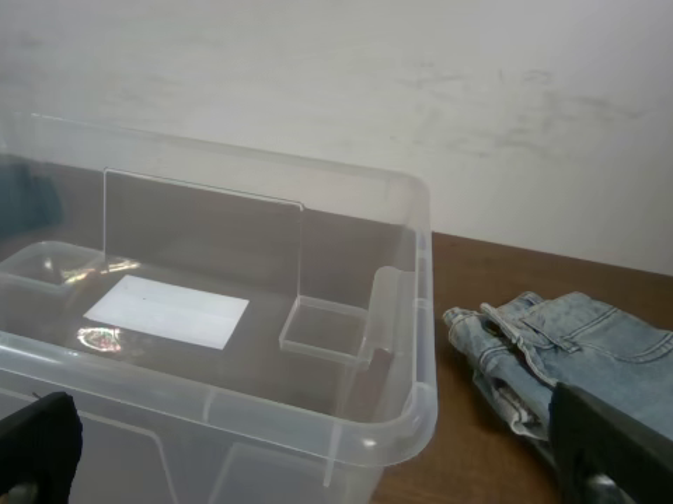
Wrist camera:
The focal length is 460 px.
**Question:** Is the jeans at x=616, y=368 within 65 centimeters of the gripper fingertips along a straight line?
[A] Yes [B] No
**Answer:** A

**Question:** In a straight line, is the container at x=180, y=279 more than 20 centimeters from where the gripper's fingertips are?
[A] Yes [B] No
**Answer:** A

